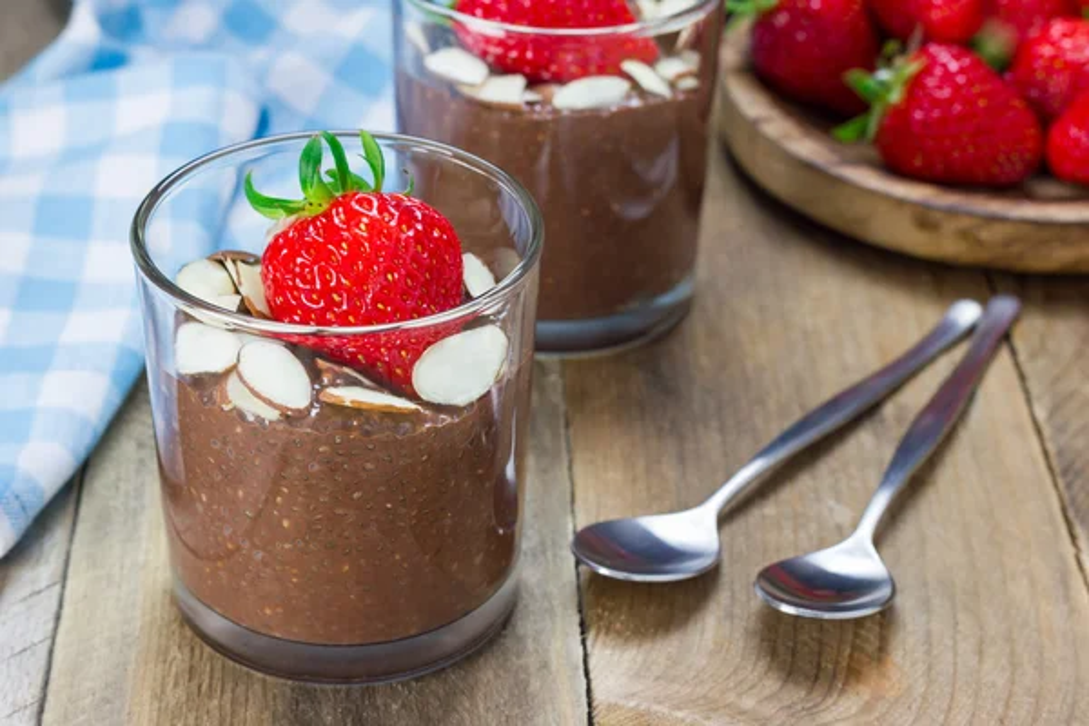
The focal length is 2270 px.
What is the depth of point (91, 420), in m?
0.525
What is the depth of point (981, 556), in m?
0.514
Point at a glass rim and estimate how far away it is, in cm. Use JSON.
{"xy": [333, 331], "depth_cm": 41.5}
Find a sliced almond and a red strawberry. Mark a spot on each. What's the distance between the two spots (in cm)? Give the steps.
Sliced almond: at (367, 400), depth: about 42.6 cm
Red strawberry: at (360, 262), depth: about 43.6 cm
Offset across the image: about 2.6 cm
Depth offset = 43.6 - 42.6 = 1.0 cm
Straight-line distance = sqrt(offset across the image^2 + depth offset^2) = sqrt(2.6^2 + 1.0^2) = 2.8 cm
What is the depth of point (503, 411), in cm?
45.0
